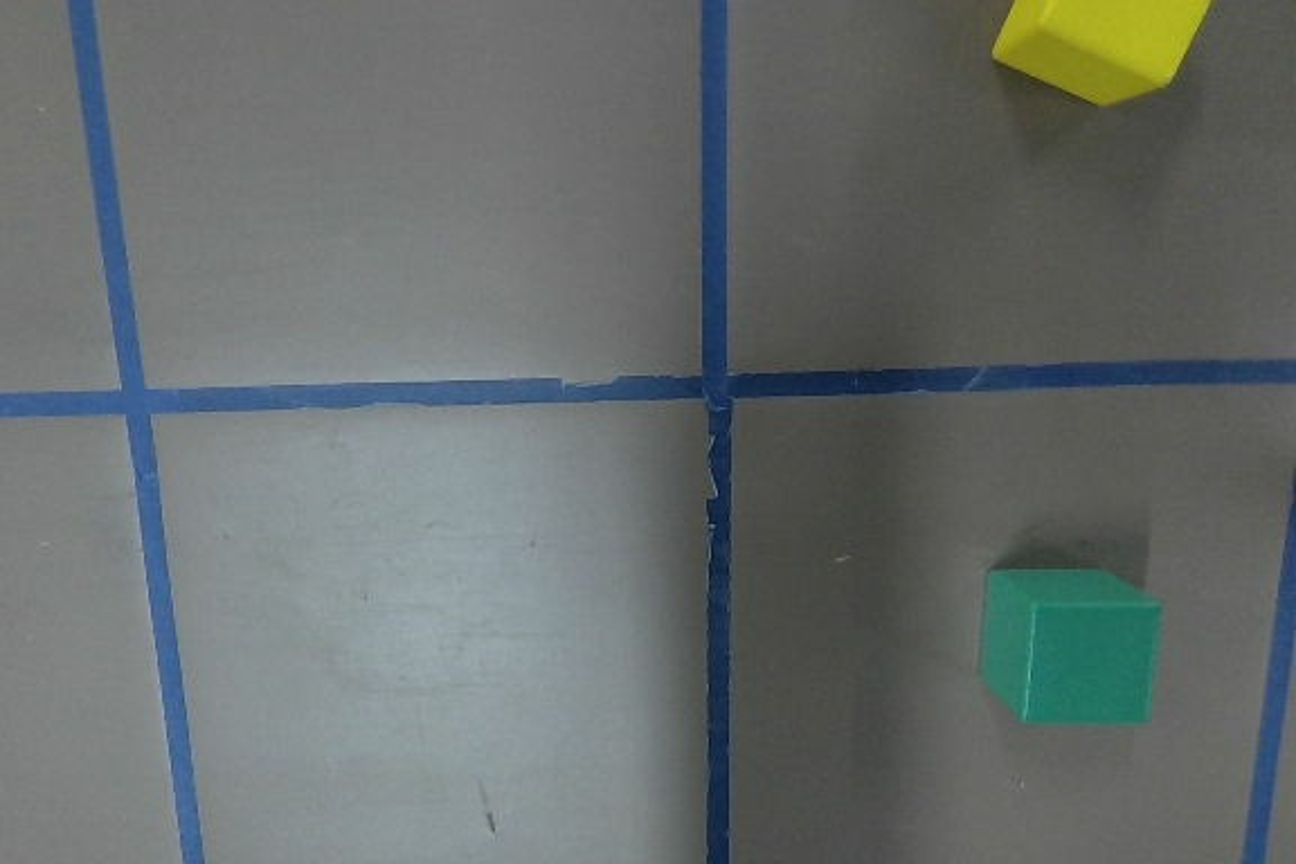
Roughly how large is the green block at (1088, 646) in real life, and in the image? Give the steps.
Physical span ≈ 6.6 cm
Endpoints: (982, 646), (1157, 646)
Span in pixels = 1157 - 982 = 175 px
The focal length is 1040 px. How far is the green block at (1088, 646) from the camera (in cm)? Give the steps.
Depth = focal length · physical span / span in pixels = 1040 · 6.6 / 175 = 39.2 cm
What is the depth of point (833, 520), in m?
0.436
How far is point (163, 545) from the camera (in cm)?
44.7
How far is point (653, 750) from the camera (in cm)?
46.4
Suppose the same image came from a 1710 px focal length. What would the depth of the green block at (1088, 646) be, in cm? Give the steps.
Depth = focal length · physical span / span in pixels = 1710 · 6.6 / 175 = 64.5 cm
